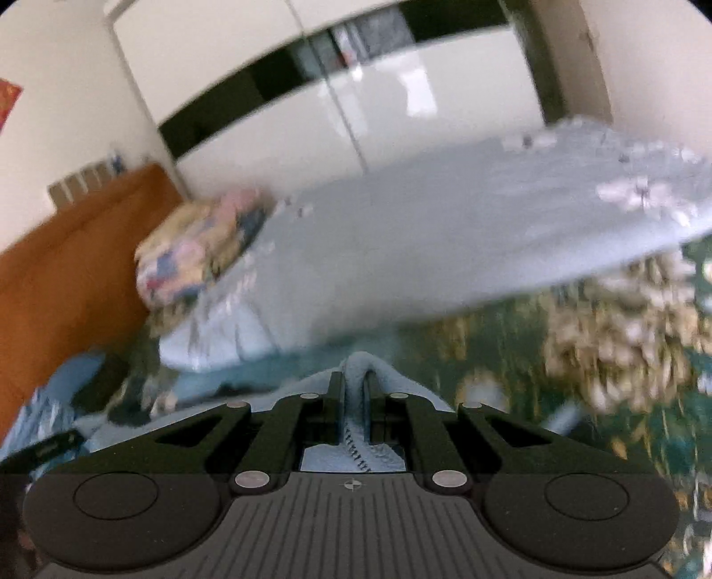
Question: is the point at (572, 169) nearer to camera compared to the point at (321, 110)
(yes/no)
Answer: yes

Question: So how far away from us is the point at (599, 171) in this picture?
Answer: about 59.1 centimeters

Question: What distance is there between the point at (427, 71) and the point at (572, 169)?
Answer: about 105.5 centimeters

